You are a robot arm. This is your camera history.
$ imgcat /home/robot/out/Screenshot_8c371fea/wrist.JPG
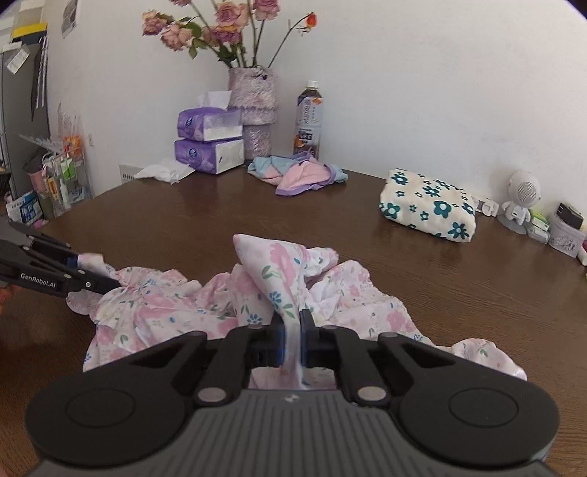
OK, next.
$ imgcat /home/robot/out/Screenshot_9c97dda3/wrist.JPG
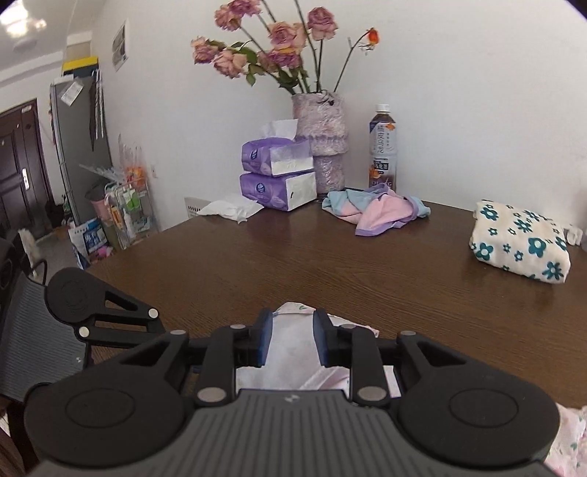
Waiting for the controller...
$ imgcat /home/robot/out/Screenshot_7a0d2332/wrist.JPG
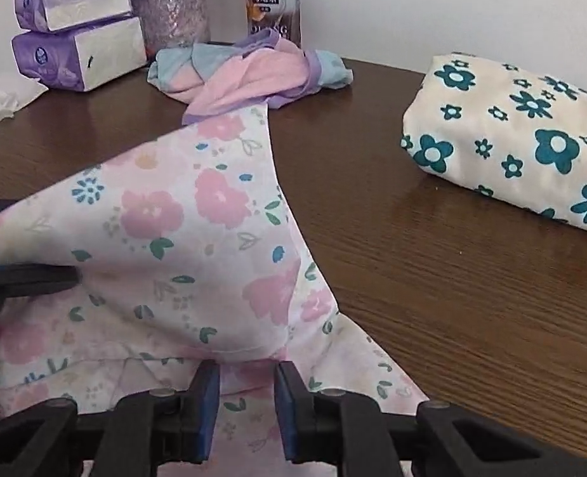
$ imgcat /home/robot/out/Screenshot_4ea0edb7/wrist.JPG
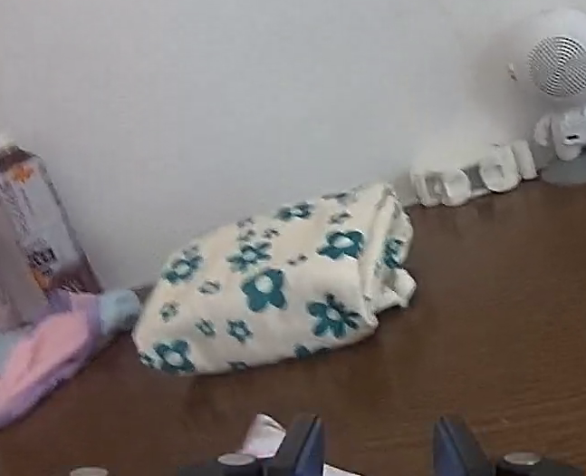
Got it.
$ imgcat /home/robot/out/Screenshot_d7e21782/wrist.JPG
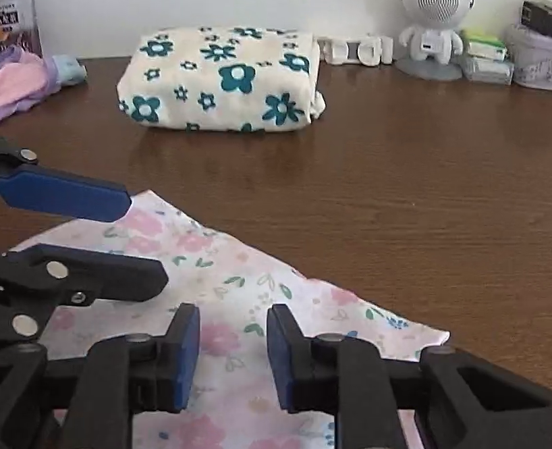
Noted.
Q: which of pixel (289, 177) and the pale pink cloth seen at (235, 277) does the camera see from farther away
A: pixel (289, 177)
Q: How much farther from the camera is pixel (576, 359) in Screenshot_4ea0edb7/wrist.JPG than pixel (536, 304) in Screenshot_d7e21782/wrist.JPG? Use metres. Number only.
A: 0.038
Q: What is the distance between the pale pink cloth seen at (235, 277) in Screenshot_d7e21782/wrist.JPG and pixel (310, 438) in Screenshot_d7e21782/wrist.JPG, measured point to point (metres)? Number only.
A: 0.076
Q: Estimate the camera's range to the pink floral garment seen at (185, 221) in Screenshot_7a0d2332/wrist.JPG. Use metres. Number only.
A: 0.140
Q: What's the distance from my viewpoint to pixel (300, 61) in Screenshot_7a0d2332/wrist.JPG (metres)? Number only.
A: 0.443
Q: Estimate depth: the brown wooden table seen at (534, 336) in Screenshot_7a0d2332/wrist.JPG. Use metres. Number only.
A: 0.206
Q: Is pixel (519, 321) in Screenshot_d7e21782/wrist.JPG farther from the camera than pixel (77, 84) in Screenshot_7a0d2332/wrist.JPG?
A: no
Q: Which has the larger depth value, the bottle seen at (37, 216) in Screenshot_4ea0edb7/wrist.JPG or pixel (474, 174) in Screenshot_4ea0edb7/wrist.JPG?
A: bottle seen at (37, 216) in Screenshot_4ea0edb7/wrist.JPG
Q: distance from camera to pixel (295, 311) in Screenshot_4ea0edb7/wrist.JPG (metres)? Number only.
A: 0.389
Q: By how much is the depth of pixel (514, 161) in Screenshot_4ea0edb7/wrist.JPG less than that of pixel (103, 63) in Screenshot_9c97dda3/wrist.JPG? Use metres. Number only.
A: 1.082
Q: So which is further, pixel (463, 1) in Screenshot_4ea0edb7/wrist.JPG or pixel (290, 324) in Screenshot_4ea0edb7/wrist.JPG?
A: pixel (463, 1) in Screenshot_4ea0edb7/wrist.JPG
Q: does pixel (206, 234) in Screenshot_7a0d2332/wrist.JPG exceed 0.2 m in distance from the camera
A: no
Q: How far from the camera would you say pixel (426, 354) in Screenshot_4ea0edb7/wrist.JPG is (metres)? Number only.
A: 0.351
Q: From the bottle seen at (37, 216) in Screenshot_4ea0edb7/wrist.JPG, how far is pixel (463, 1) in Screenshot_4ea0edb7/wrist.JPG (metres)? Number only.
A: 0.459
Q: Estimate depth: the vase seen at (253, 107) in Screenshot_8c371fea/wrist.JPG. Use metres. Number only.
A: 0.586
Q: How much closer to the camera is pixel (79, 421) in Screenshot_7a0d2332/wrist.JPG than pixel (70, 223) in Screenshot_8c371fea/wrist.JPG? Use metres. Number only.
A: 0.290
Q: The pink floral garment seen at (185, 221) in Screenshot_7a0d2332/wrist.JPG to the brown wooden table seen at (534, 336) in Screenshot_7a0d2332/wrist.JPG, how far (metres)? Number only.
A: 0.172
